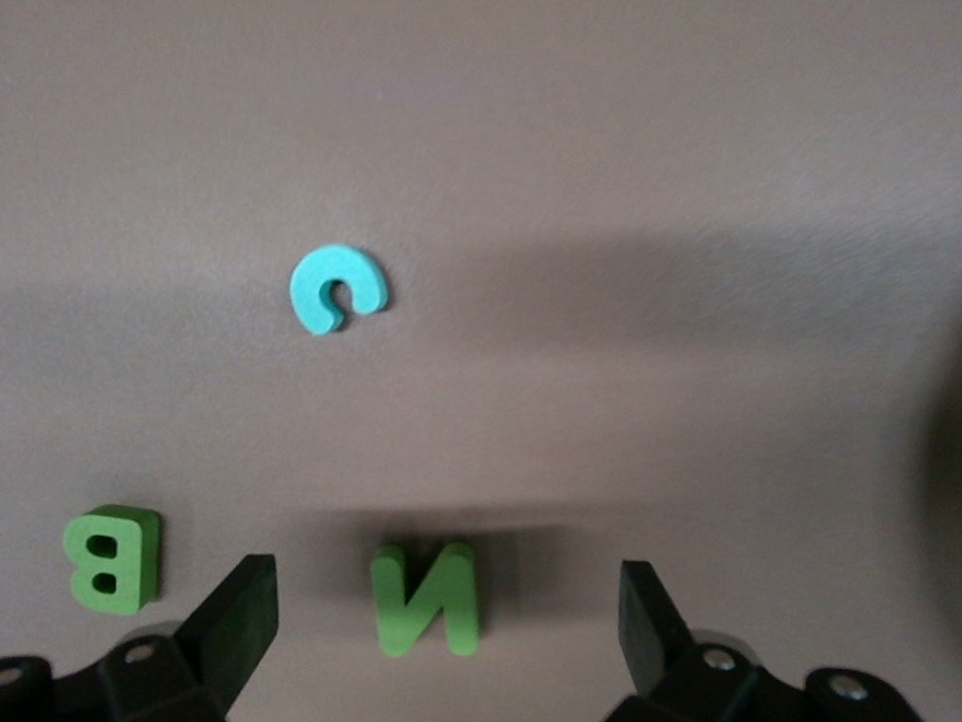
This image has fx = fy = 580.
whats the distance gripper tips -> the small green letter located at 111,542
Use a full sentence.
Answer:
The gap between the jaw tips and the small green letter located at 111,542 is about 4.2 in.
